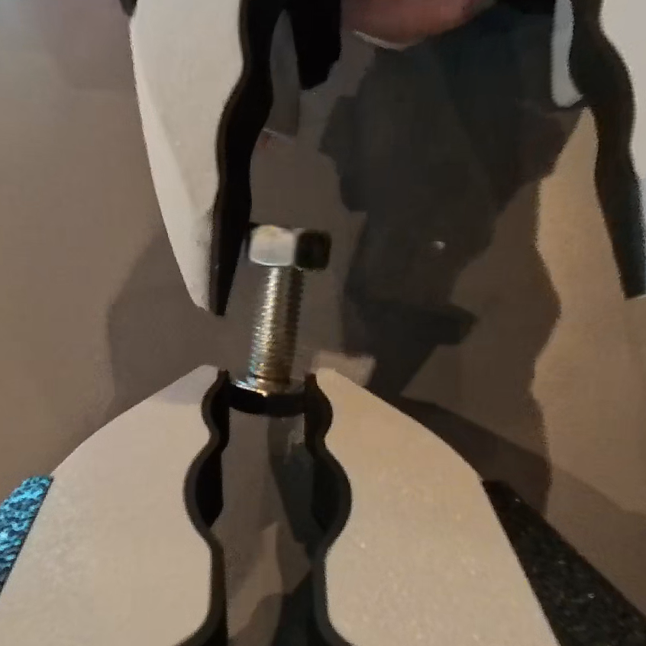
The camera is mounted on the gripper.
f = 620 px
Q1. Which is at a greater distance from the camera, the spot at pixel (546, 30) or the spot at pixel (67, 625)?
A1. spot at pixel (546, 30)

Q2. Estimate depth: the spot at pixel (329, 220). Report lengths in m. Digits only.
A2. 0.190

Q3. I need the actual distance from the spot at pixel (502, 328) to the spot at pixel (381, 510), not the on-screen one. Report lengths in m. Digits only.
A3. 0.095

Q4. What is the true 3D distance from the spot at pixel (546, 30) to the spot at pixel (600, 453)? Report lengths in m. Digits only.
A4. 0.144

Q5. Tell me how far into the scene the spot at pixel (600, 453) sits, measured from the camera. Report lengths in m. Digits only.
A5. 0.152

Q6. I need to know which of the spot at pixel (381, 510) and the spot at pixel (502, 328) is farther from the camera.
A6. spot at pixel (502, 328)

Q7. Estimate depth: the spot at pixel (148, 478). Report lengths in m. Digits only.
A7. 0.090

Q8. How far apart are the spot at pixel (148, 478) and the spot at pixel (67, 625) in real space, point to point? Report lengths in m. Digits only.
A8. 0.028

